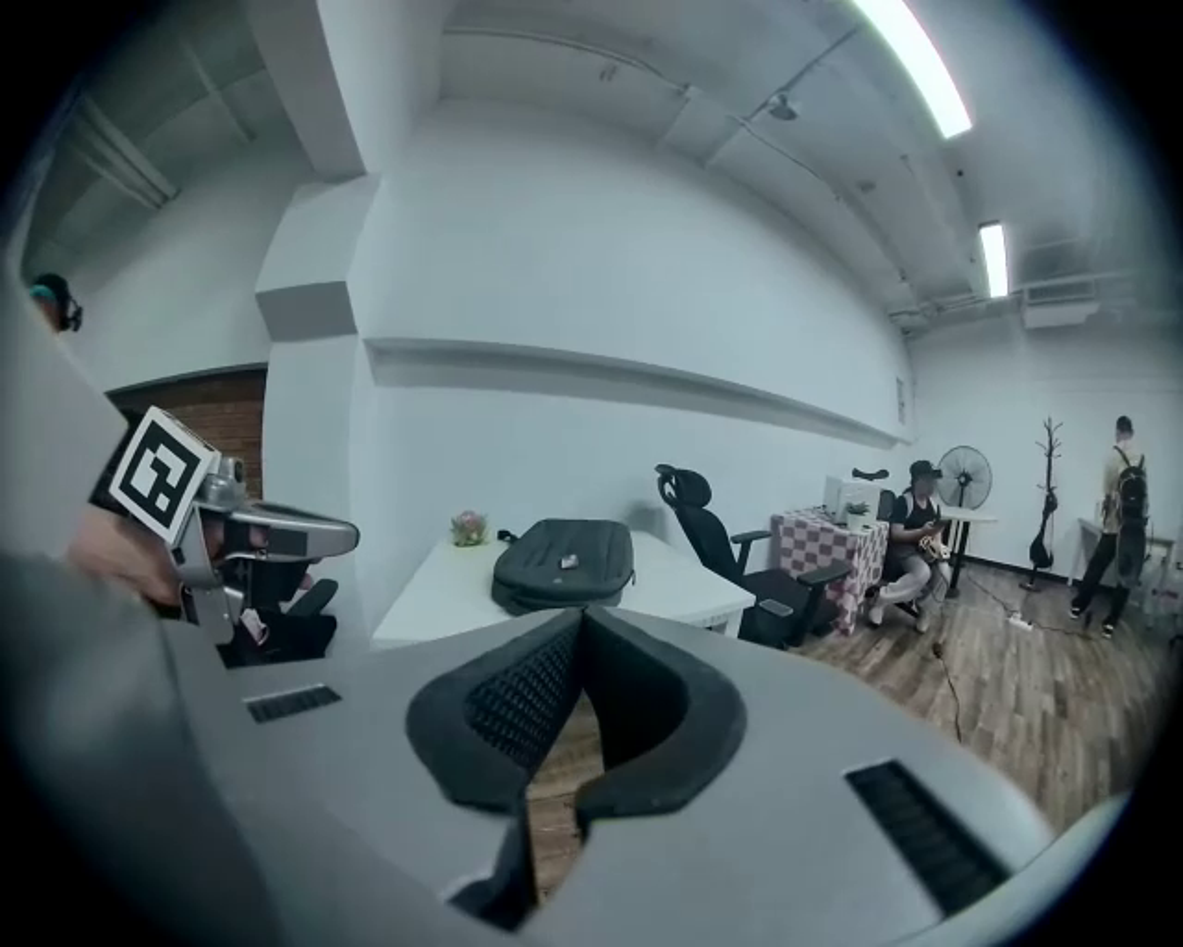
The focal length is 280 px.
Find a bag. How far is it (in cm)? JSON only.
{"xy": [531, 579], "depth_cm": 54.1}
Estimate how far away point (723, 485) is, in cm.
152.8
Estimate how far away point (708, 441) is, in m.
1.47
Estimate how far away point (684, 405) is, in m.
1.40
